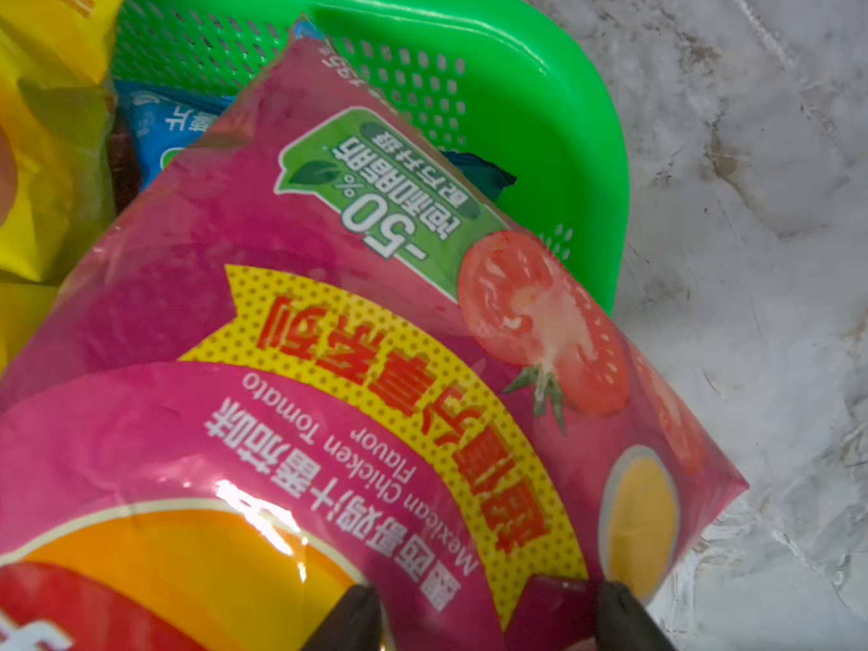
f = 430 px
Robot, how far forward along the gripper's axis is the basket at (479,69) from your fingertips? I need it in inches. About 5.3 in
